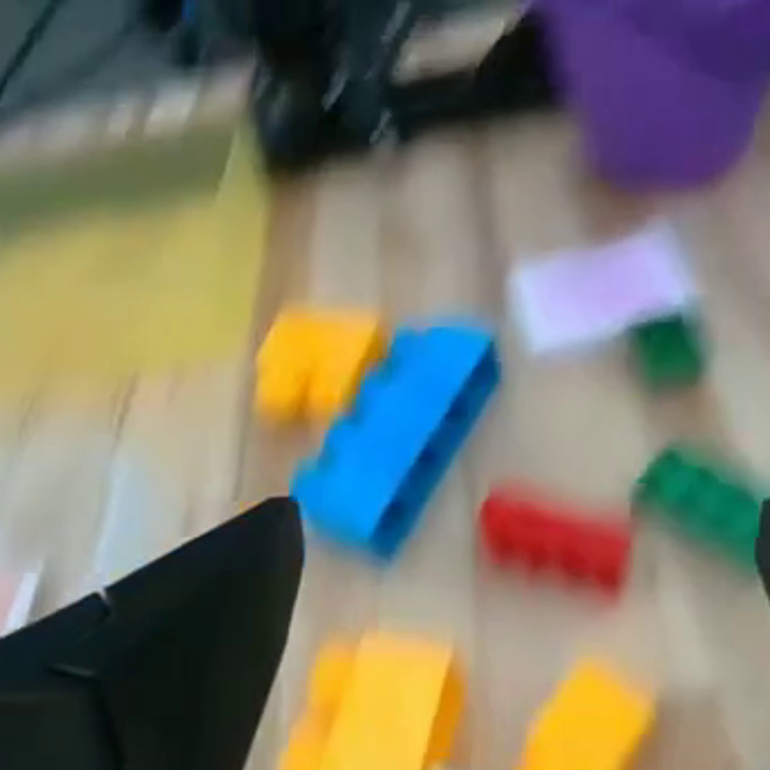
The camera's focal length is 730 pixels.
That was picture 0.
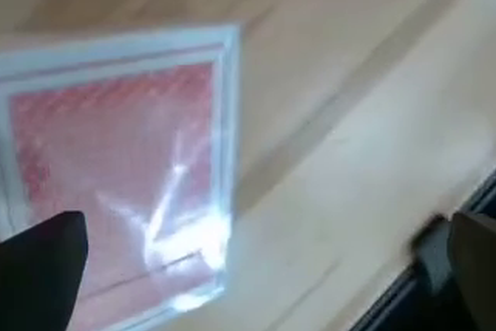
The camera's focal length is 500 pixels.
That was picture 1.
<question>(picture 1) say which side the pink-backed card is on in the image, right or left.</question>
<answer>left</answer>
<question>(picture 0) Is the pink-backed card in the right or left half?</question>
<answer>right</answer>
